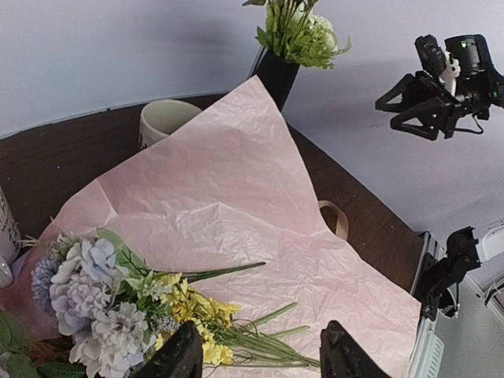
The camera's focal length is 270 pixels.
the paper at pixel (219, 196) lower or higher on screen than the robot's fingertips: higher
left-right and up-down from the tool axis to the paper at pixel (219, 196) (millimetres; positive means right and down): [-60, 69]
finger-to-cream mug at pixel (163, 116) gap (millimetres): 324
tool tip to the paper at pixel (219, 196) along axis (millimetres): 280
